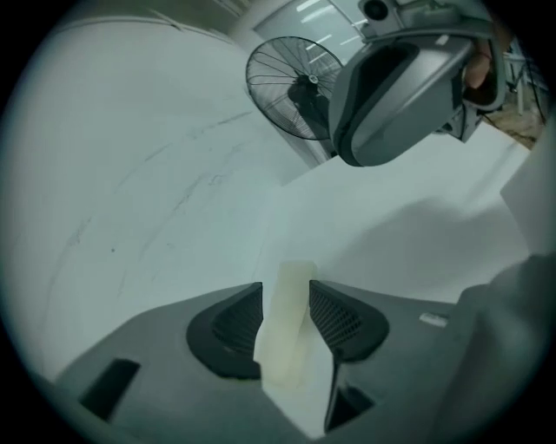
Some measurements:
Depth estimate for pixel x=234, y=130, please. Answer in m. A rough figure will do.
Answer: Approximately 0.38 meters
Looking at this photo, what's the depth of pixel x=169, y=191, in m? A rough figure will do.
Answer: Approximately 0.20 meters
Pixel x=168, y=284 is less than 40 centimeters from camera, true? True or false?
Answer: True
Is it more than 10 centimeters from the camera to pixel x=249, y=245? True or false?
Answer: True
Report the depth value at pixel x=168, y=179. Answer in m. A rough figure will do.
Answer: Approximately 0.20 meters
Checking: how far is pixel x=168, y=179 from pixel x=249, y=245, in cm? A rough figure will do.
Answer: Approximately 22 centimeters
